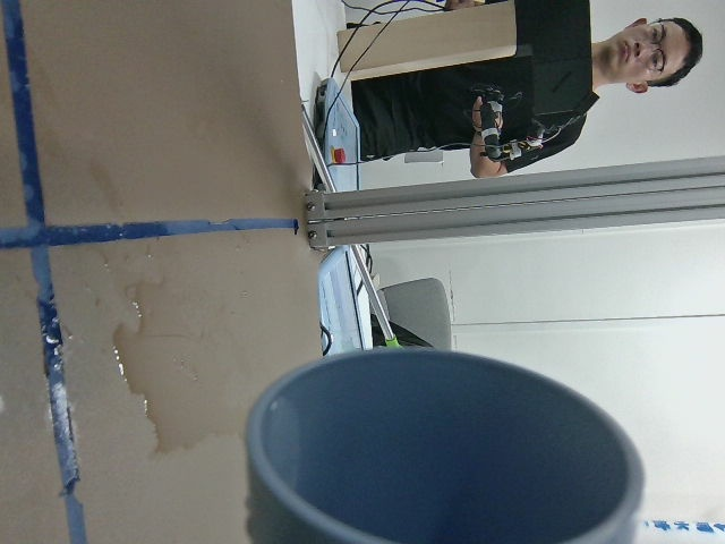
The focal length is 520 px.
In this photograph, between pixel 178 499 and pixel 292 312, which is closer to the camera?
pixel 178 499

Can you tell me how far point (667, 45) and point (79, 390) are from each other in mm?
1663

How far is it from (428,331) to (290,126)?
160.2 centimetres

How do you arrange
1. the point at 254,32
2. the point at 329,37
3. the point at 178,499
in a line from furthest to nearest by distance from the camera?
1. the point at 329,37
2. the point at 254,32
3. the point at 178,499

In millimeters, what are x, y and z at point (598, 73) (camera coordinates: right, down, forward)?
(684, -574, 1524)

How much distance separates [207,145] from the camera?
41.8 centimetres

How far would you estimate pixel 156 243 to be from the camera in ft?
1.137

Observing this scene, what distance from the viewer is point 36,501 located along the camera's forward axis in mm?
245

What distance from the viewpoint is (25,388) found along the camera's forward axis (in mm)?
243

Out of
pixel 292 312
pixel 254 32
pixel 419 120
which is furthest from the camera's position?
pixel 419 120

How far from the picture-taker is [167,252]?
35.6cm

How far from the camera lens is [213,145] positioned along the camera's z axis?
426 millimetres

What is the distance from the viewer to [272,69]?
555mm

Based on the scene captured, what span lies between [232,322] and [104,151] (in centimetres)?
18.1

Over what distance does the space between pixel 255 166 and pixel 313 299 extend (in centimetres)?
19.8

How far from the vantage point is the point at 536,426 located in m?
0.166

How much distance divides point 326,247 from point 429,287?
1508 millimetres

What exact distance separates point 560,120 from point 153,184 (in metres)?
1.068

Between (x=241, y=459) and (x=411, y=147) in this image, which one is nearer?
(x=241, y=459)

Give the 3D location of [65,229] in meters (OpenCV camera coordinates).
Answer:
(-0.155, -0.021, 0.272)

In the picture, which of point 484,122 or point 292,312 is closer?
point 292,312

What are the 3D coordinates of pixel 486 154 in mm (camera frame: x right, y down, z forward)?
(301, -284, 1287)

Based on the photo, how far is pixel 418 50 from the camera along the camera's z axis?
1.189 m
